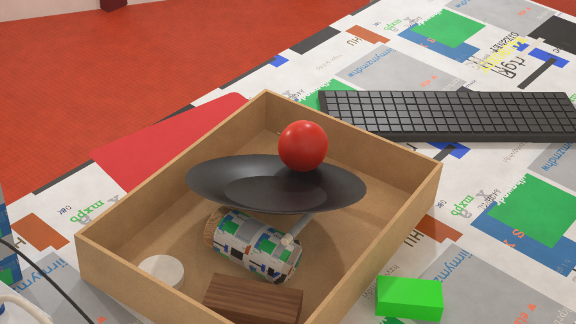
**Question:** Depth reading at the keyboard at (x=456, y=115) (cm)? A rough figure will do.
**Answer:** 126 cm

**Question:** camera to the plate at (x=274, y=185) distance pls
(in cm) A rough figure will do.
**Answer:** 102 cm

**Question:** Tell me the distance from the viewpoint to pixel (x=310, y=233). (in cm) A rough figure will do.
**Answer:** 104 cm

**Question:** Depth estimate for the block at (x=408, y=298), please. (in cm) A rough figure will do.
**Answer:** 93 cm

**Question:** Report the depth value at the jar at (x=252, y=244). (in cm) A rough figure will do.
**Answer:** 94 cm

